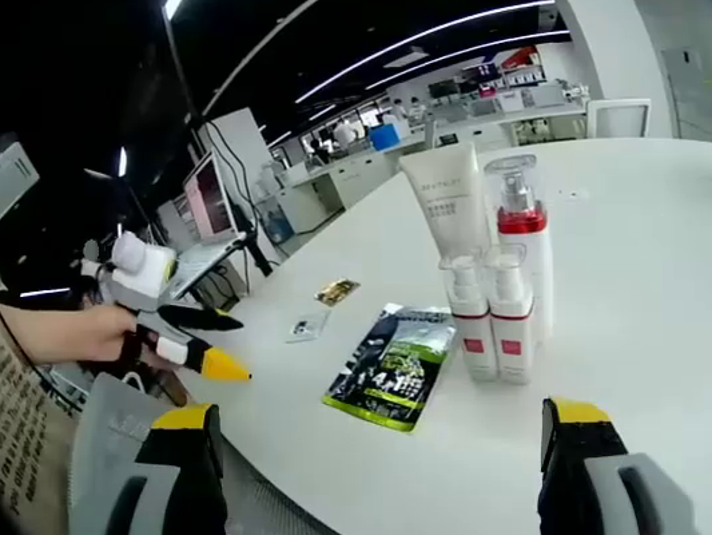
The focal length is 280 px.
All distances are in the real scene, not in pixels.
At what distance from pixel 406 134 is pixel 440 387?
3.316 metres

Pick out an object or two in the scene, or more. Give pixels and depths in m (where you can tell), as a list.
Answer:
- red band (521, 228)
- white tube (444, 199): 0.202 m

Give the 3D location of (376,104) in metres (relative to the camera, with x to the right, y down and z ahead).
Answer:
(0.338, -3.274, 4.984)

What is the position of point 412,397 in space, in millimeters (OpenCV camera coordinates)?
(50, 121, 237)

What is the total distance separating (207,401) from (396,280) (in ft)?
1.198

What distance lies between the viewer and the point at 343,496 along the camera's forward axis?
0.568 ft

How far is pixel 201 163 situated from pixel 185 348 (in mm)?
635

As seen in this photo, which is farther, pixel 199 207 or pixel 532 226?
pixel 199 207

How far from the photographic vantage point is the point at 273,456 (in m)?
0.236

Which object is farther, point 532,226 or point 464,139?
point 464,139

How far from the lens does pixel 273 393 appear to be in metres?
0.326

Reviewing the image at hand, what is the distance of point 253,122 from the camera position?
4.029 metres

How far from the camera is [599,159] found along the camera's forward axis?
1.670ft

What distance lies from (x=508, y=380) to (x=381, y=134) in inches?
119.66

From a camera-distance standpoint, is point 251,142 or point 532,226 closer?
point 532,226

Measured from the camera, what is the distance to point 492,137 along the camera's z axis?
197.5 centimetres

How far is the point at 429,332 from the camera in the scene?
302mm

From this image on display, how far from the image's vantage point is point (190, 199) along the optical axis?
0.815 meters
